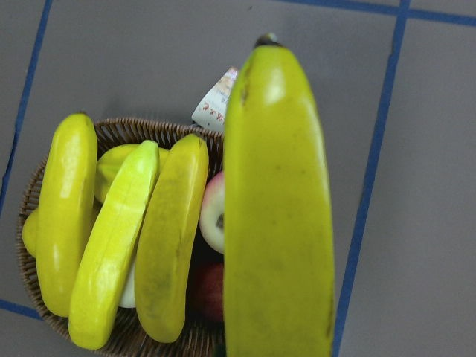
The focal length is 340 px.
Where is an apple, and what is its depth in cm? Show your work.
Position in the image: (210, 222)
Edges: (211, 247), (212, 178)
Span in pixels = sqrt((212 - 211)^2 + (247 - 178)^2) = 69 px
Physical span: about 5.8 cm
Depth = focal length * physical span / span in pixels = 340 * 5.8 / 69 = 28.6 cm
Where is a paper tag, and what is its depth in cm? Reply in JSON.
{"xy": [209, 114], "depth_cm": 36.6}
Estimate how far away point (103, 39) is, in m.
0.40
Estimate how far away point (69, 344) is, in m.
0.38
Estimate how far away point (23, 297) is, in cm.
39.1
